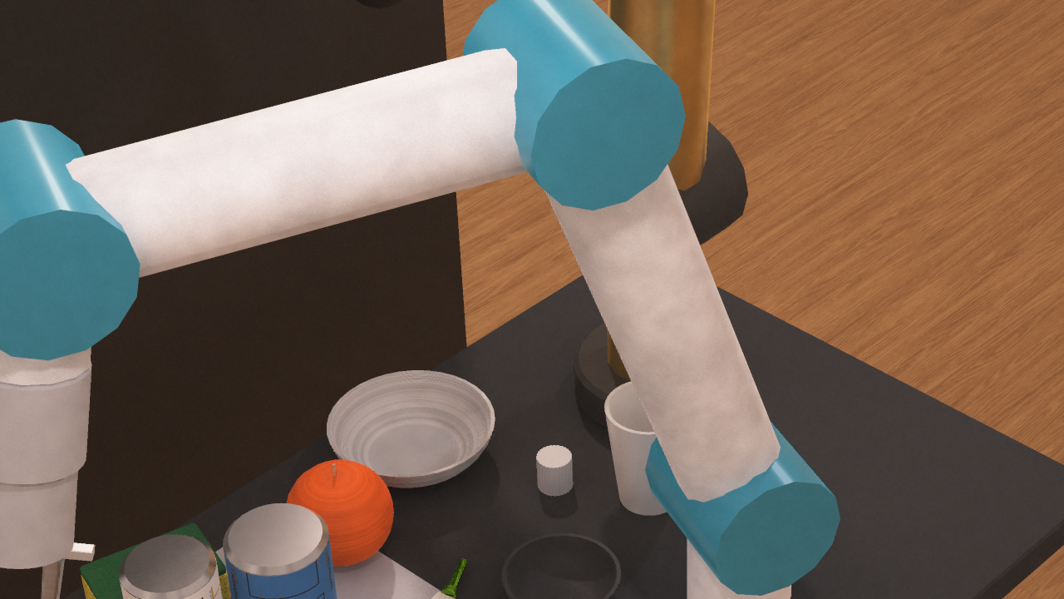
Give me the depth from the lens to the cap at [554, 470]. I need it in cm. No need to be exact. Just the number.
171
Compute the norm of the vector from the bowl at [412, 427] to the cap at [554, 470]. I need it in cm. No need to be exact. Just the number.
15
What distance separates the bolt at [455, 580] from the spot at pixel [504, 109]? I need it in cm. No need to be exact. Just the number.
56
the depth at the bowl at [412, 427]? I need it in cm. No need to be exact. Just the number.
180
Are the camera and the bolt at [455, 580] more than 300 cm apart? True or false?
false
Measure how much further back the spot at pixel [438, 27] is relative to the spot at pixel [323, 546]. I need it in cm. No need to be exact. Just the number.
55
